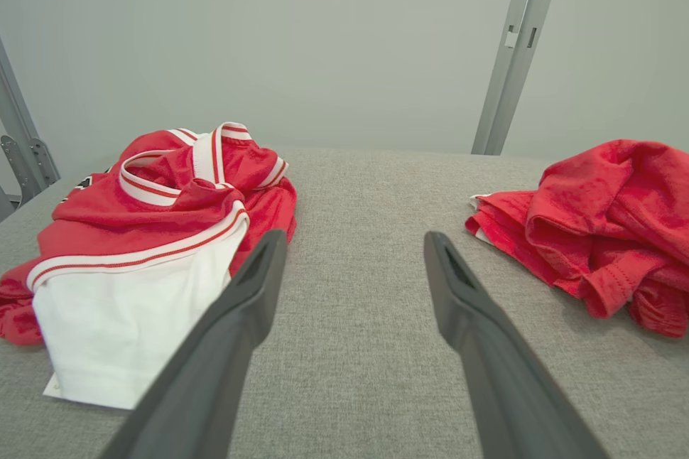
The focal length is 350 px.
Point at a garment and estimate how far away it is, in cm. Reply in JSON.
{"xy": [161, 222], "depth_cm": 24.4}
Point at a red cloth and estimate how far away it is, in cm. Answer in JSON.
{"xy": [635, 229], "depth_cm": 21.2}
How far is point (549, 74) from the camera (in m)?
0.691
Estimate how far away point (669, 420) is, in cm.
17.9
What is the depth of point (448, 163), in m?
0.435
